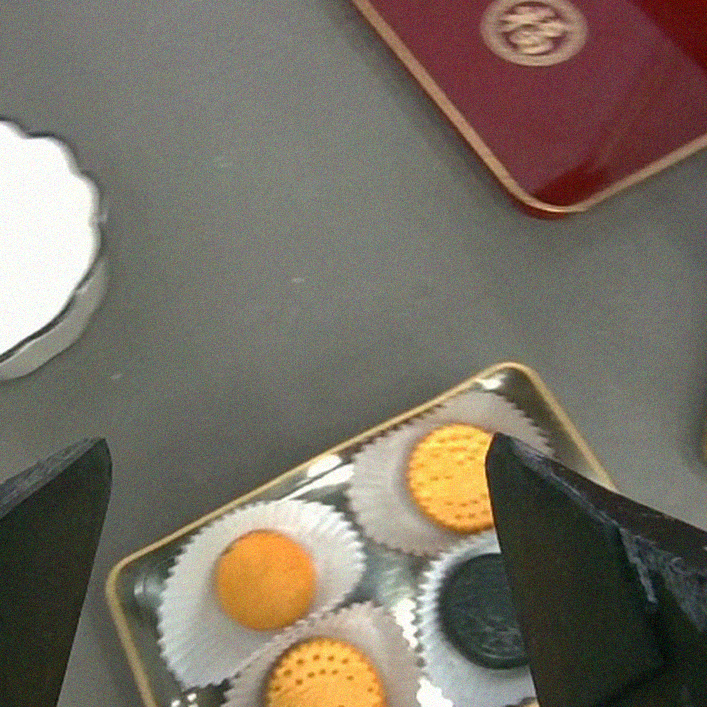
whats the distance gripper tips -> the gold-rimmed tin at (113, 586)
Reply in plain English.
Distance is 139 millimeters.
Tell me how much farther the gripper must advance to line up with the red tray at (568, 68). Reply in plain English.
290 millimeters along the approach axis.
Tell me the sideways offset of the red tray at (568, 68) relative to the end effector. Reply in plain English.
Close to 154 millimeters to the right.
